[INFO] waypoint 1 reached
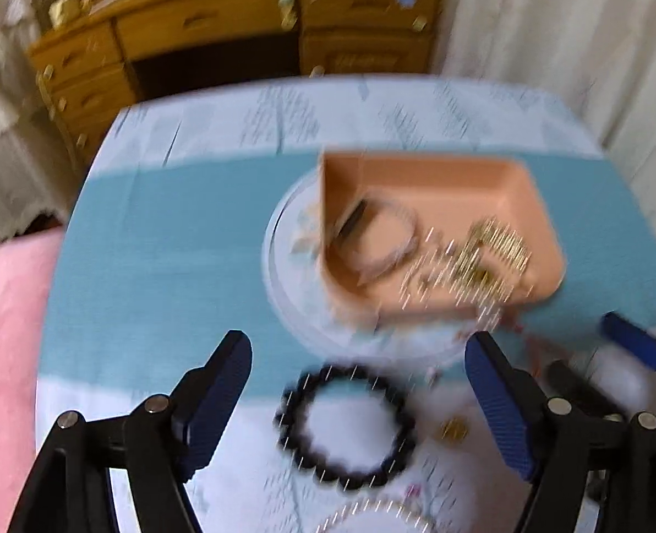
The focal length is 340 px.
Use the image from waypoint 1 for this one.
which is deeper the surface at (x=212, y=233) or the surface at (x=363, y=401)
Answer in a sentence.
The farther one is the surface at (x=212, y=233).
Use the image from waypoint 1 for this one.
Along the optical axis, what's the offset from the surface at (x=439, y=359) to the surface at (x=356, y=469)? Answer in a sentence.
Depth difference is -3.2 cm.
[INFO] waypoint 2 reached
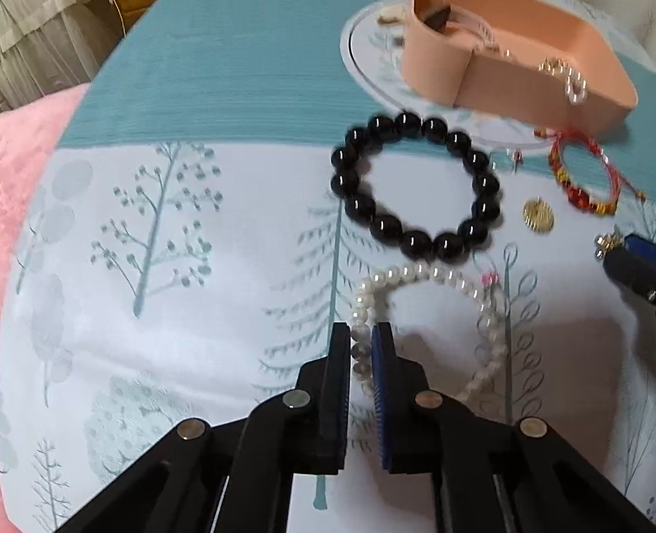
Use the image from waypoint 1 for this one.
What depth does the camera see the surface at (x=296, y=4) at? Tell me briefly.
Somewhere near 61.8 cm.
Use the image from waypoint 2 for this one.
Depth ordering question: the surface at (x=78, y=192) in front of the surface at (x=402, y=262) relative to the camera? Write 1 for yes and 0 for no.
0
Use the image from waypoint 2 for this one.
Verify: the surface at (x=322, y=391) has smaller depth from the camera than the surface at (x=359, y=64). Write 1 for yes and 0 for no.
1
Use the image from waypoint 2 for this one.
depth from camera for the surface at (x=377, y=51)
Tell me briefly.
20.9 cm.
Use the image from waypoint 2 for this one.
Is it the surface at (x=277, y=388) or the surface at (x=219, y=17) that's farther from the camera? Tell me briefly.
the surface at (x=219, y=17)
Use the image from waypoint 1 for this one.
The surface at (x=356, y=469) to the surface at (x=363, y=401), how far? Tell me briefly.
Straight line: 4.7 cm.
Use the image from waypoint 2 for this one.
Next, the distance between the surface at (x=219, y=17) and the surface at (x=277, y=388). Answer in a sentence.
My estimate is 30.5 cm.
